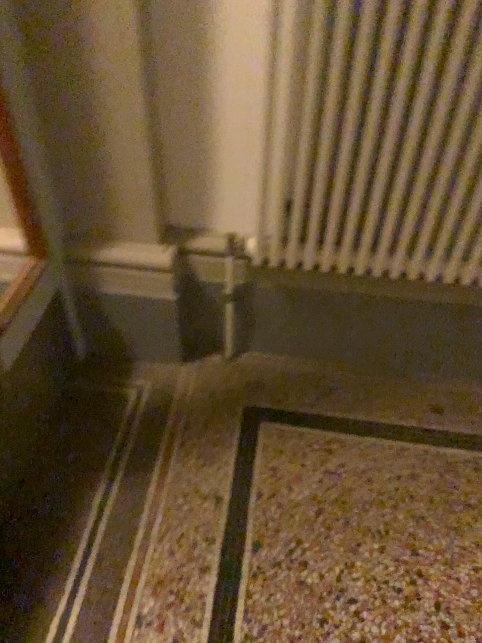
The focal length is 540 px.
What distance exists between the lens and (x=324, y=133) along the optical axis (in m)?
1.25

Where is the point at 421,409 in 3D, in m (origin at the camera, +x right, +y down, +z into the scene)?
(0.56, 0.29, 1.66)

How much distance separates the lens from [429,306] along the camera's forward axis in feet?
5.20

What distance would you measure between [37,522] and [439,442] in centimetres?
111

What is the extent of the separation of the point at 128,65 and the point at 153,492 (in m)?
1.04

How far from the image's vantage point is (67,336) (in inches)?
63.9

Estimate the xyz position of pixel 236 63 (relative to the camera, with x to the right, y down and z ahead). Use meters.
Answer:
(-0.01, -0.58, 1.24)

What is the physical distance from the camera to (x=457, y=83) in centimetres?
111

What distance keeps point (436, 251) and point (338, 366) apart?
1.73ft

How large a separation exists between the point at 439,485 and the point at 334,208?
799 millimetres

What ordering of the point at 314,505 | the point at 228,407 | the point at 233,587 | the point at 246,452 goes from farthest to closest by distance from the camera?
the point at 228,407, the point at 246,452, the point at 314,505, the point at 233,587

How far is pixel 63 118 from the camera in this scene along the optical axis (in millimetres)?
1276

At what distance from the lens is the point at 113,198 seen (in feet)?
4.66

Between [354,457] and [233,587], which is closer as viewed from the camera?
[233,587]

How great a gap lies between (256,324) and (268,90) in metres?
0.73

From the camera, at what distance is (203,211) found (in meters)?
1.52

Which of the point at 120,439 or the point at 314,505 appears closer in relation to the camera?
the point at 314,505

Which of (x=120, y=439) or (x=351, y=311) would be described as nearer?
(x=120, y=439)

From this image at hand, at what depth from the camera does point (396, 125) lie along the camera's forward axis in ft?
3.97

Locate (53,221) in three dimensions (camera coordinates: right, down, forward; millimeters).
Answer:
(-483, -241, 1392)

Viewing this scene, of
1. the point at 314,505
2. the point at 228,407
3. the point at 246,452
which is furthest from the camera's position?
the point at 228,407

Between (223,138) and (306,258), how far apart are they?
38 cm

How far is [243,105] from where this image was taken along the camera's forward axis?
1312 millimetres
